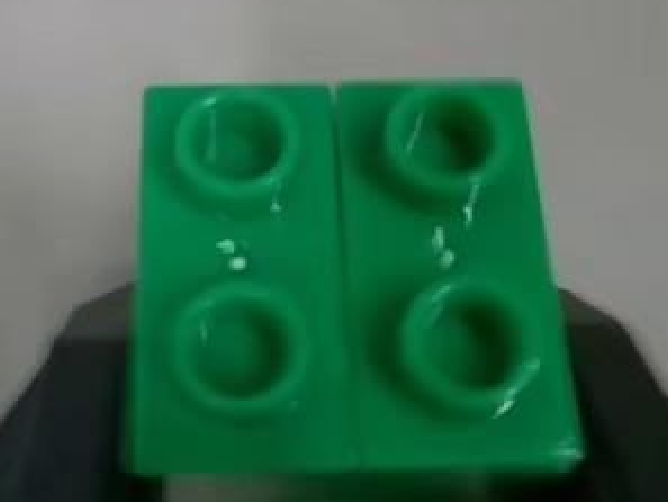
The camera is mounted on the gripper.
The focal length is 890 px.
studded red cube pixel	Not in this picture
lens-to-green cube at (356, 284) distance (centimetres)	7.1
